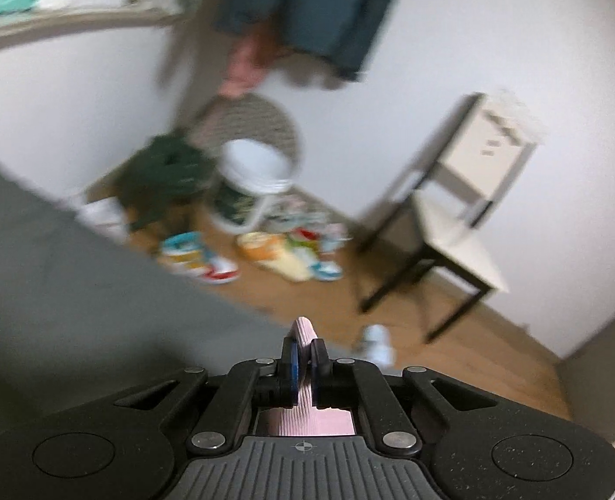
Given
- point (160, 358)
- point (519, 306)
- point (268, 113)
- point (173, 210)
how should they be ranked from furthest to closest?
point (519, 306) → point (268, 113) → point (173, 210) → point (160, 358)

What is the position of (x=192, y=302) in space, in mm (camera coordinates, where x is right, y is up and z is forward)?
(-100, -45, 277)

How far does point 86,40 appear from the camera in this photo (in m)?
0.47

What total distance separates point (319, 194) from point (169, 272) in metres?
1.21

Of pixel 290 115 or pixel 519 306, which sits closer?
pixel 290 115

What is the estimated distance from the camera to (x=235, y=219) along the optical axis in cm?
107.0

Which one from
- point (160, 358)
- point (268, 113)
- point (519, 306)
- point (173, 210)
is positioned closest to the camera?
point (160, 358)

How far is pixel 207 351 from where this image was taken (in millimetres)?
252

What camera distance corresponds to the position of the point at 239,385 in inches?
3.23

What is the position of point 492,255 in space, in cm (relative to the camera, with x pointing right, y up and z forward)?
(91.4, -1.2, 146.7)

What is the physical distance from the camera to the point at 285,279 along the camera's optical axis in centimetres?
110.4

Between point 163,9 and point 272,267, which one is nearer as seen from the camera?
point 163,9

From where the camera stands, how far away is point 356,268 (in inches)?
53.44

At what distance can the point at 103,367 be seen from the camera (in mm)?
196

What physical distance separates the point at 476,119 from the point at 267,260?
0.95 metres

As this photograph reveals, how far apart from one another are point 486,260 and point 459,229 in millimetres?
157

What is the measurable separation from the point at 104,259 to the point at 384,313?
1123mm

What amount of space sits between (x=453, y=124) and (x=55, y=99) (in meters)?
1.32

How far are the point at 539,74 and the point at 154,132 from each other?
153.7 cm

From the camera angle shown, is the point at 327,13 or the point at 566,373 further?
the point at 566,373

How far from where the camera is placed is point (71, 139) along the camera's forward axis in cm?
63.4

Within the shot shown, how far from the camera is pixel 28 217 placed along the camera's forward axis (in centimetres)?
23.3

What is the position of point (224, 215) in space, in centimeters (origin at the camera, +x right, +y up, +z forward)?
(-27.3, 11.5, 107.7)
